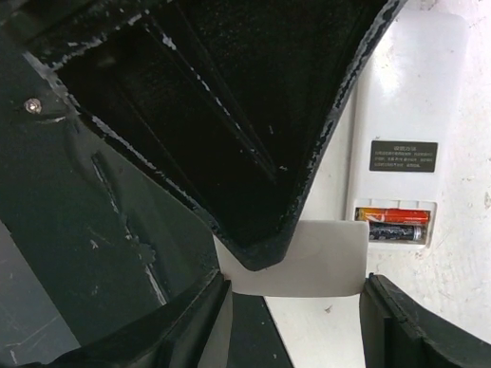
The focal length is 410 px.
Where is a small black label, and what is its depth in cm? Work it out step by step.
Pixel: (397, 156)
Edges: (372, 155), (435, 157)
Size in the image = √((435 - 372)² + (157 - 155)²) = 63 px
Real size ≈ 3.6 cm
Distance = focal length · real size / size in the image = 410 · 3.6 / 63 = 23.4 cm
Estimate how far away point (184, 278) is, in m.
0.271
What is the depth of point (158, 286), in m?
0.271
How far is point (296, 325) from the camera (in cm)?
28.7
